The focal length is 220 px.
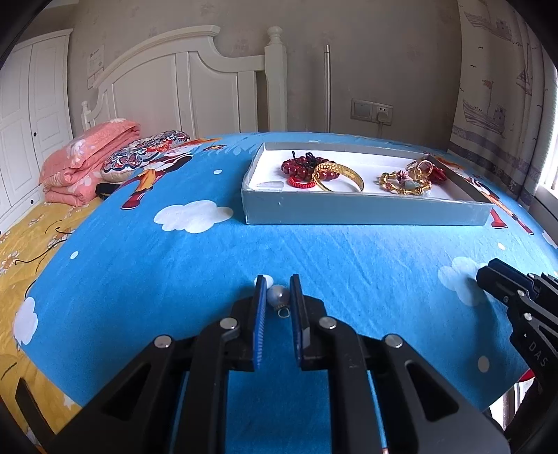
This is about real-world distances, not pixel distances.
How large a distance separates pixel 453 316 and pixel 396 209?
0.348 feet

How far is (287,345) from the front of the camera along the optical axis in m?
0.103

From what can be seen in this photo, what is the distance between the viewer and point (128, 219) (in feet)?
0.682

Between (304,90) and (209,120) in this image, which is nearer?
(304,90)

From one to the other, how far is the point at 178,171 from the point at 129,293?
24.5 cm

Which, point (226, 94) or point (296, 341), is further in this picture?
point (226, 94)

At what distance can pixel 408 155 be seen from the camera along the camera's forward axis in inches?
11.84

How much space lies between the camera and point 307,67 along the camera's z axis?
0.681m

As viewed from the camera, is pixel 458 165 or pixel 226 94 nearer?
pixel 458 165

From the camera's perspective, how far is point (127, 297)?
0.404ft

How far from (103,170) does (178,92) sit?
533 millimetres

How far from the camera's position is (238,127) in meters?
0.854

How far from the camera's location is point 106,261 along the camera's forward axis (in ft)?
0.498

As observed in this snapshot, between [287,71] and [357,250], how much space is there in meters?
0.859

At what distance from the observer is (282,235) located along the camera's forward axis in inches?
7.02

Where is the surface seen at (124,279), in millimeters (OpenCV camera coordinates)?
(-123, 40, 137)

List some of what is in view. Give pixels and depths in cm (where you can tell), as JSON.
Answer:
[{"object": "red bead bracelet", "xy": [300, 165]}, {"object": "shallow grey tray", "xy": [367, 212], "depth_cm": 17.6}, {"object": "gold bangle", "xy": [339, 176]}, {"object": "pearl pendant", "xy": [279, 294], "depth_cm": 11.5}, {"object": "gold link bracelet", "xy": [404, 183]}]

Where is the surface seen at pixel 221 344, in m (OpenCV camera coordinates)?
(-0.019, 0.038, 0.063)
